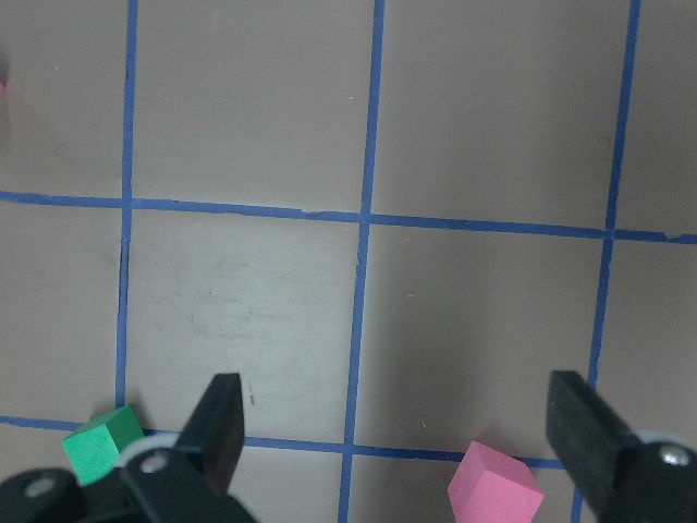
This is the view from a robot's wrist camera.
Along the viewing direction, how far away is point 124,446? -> The camera is 19.5 in from point 124,446.
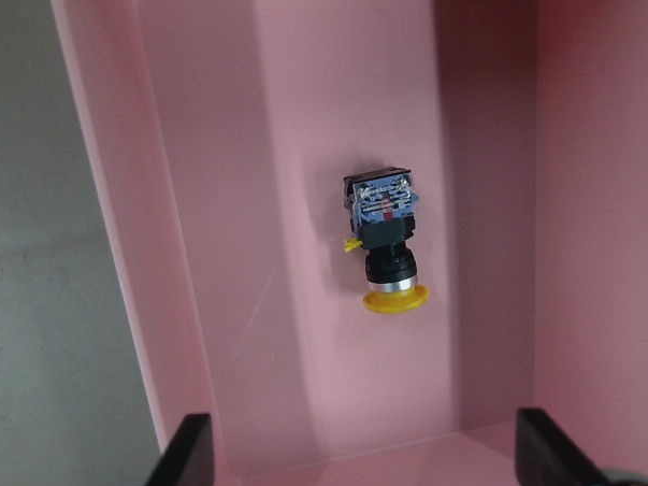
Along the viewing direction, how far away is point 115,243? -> The camera is 7.0 in from point 115,243.
